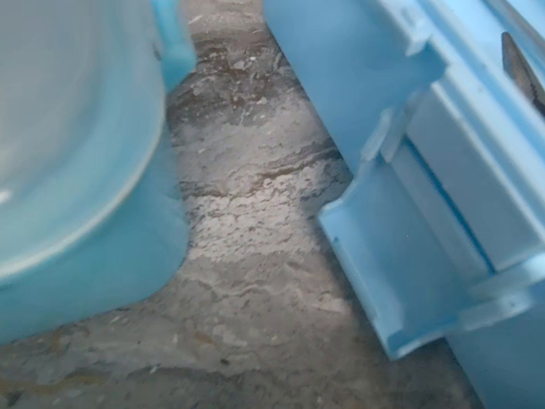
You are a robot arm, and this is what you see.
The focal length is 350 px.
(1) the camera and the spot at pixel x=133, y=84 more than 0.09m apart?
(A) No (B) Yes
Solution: (A)
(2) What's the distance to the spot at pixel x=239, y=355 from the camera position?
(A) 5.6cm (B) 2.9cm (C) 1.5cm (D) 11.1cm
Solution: (D)
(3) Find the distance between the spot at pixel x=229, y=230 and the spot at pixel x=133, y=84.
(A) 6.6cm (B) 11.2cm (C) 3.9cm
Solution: (A)
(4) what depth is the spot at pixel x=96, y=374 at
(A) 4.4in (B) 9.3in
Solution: (A)
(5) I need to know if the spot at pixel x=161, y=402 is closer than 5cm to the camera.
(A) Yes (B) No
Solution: (B)
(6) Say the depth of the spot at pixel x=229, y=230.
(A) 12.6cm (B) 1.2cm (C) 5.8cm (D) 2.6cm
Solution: (A)
